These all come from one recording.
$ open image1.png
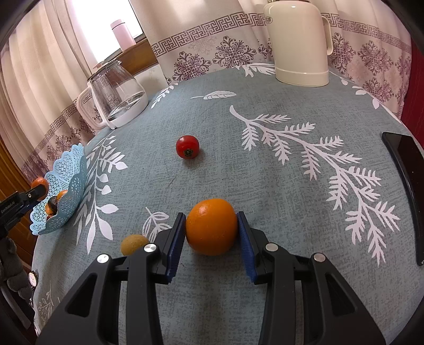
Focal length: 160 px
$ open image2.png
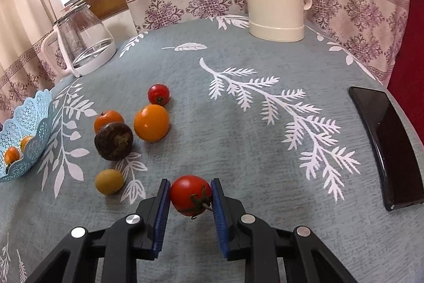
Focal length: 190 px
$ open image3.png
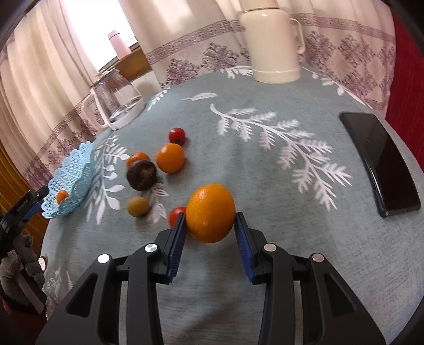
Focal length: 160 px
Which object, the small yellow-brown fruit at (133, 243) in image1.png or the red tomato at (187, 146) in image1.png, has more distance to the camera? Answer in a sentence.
For the small yellow-brown fruit at (133, 243) in image1.png versus the red tomato at (187, 146) in image1.png, the deeper object is the red tomato.
